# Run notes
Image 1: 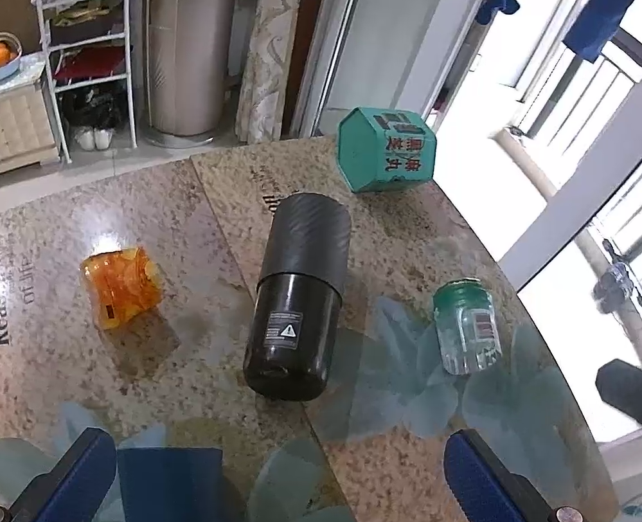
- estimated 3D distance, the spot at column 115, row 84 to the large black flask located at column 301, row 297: 60.3 in
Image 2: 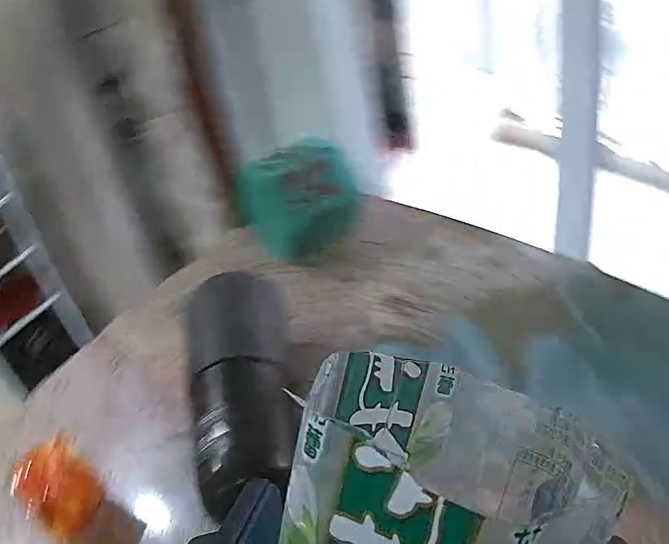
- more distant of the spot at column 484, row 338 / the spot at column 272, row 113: the spot at column 272, row 113
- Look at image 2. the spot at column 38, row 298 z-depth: 56.4 in
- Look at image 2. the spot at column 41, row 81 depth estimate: 47.2 in
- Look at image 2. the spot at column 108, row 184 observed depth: 56.3 in
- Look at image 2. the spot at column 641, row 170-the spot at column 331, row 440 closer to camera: the spot at column 331, row 440
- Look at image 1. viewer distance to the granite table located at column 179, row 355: 12.3 in
